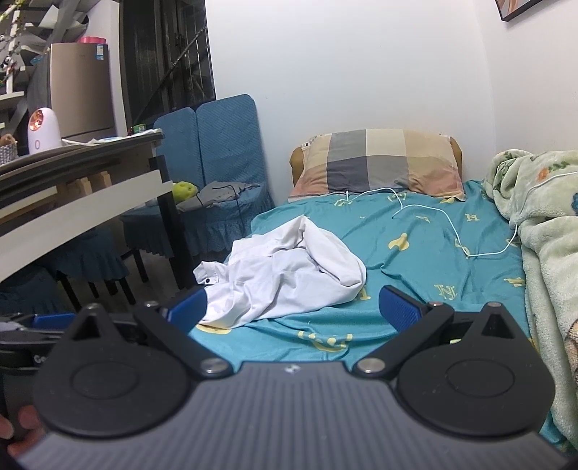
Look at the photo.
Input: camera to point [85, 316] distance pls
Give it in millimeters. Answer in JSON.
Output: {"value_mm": 69}
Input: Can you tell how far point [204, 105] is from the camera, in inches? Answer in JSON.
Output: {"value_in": 55.1}
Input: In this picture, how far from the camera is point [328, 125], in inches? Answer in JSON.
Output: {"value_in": 52.1}
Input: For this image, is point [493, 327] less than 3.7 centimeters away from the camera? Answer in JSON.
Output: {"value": false}
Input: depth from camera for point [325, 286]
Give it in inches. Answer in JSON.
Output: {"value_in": 17.2}
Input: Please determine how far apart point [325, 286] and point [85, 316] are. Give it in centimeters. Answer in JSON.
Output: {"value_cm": 39.4}
